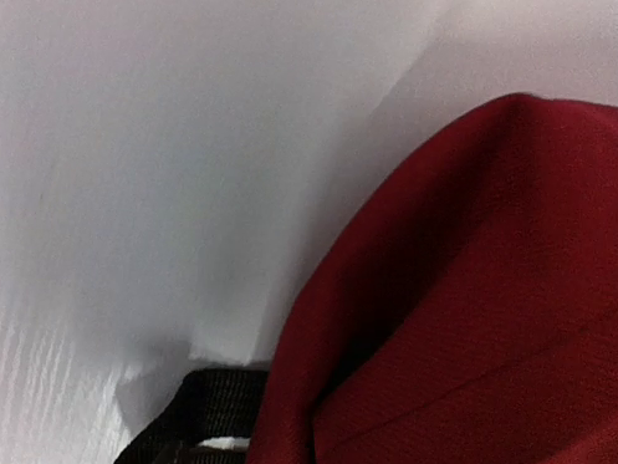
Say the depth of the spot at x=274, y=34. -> 92 mm
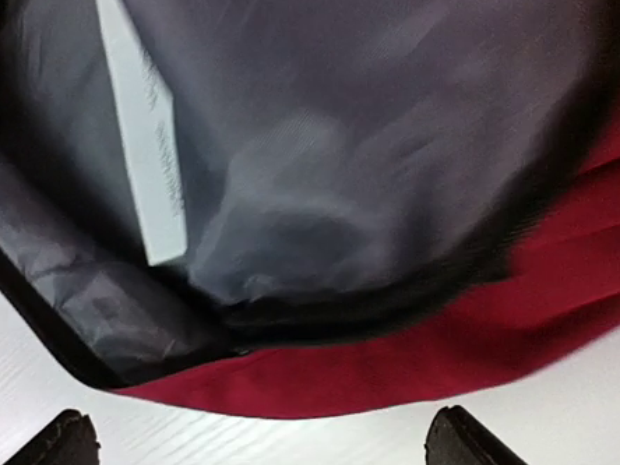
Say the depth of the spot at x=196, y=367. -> 168 mm
